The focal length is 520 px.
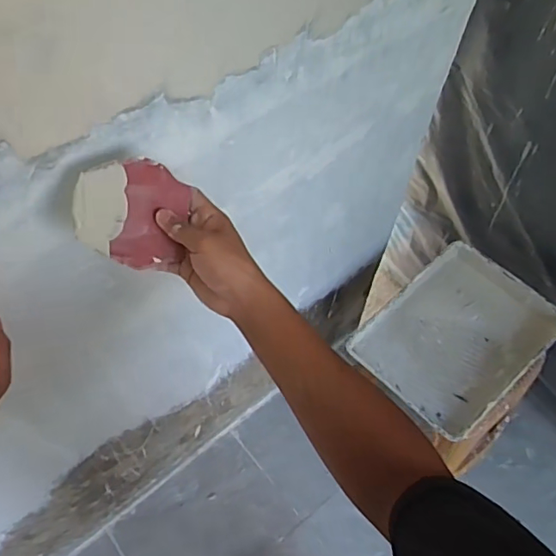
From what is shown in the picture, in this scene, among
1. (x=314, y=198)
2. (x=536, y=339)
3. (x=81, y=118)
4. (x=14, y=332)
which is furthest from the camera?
(x=536, y=339)

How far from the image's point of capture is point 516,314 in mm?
1055

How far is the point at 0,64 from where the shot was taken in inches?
14.51

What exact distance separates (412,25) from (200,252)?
1.455 feet

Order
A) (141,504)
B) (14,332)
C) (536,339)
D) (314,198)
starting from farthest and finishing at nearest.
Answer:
(141,504) → (536,339) → (314,198) → (14,332)

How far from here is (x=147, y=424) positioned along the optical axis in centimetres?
101.3

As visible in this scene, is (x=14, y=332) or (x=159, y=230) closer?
(x=159, y=230)

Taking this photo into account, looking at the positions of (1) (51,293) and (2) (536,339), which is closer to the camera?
(1) (51,293)

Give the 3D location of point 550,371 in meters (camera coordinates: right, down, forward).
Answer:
(0.638, 0.221, 1.267)

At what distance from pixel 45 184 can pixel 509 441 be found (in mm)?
1363

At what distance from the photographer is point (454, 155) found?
3.556 feet

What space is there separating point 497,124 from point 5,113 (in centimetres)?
83.1

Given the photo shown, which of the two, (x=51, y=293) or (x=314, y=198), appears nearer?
(x=51, y=293)

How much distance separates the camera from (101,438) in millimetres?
924

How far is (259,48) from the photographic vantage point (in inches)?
20.94

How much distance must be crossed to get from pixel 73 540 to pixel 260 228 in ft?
2.894

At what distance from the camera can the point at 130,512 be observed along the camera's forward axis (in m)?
1.278

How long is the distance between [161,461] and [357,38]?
1.007 metres

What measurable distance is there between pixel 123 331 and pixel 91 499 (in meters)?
0.544

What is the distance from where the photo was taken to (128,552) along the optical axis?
1252 mm

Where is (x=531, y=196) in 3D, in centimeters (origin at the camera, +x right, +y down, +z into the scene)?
(46.7, -15.1, 99.6)

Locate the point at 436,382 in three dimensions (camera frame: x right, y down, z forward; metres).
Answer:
(0.308, 0.205, 1.038)

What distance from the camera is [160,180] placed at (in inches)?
18.73
